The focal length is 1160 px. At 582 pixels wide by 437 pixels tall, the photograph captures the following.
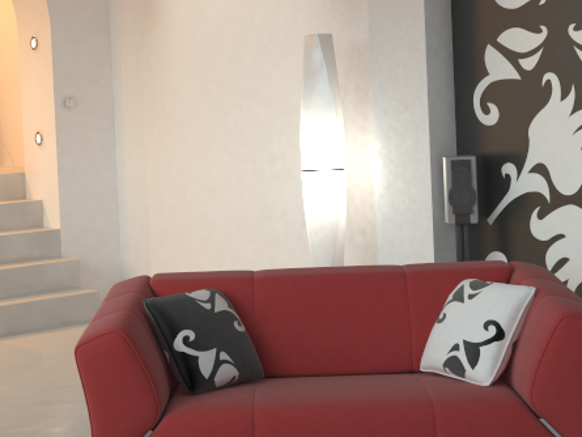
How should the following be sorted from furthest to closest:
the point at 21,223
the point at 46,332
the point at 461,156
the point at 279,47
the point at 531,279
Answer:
the point at 21,223 → the point at 46,332 → the point at 279,47 → the point at 461,156 → the point at 531,279

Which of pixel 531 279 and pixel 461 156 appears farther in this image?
pixel 461 156

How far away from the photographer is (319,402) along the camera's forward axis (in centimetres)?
396

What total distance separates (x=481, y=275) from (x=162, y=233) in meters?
3.94

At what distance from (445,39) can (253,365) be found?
7.73 feet

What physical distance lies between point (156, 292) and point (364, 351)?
841 mm

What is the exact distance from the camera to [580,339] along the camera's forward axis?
12.7ft

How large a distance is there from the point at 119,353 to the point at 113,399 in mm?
154

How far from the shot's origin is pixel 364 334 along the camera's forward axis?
450 centimetres

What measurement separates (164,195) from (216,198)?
2.00 ft

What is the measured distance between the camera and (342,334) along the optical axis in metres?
4.50

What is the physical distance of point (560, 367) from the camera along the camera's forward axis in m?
3.88

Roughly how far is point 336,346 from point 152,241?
3962 mm

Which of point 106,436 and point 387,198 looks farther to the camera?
point 387,198

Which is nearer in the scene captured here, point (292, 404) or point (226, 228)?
point (292, 404)

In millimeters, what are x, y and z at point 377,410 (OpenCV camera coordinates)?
(282, 630, 3902)

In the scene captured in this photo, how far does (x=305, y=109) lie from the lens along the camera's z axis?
617 centimetres

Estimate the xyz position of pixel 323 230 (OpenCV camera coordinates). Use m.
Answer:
(0.17, 0.06, 6.23)

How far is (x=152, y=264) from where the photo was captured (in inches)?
327

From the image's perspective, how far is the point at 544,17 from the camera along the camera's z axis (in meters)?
5.54

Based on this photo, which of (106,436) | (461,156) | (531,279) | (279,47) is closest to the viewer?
(106,436)

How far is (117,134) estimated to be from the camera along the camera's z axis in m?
8.51

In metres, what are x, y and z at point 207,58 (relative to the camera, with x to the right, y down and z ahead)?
(-0.55, -1.06, 7.58)
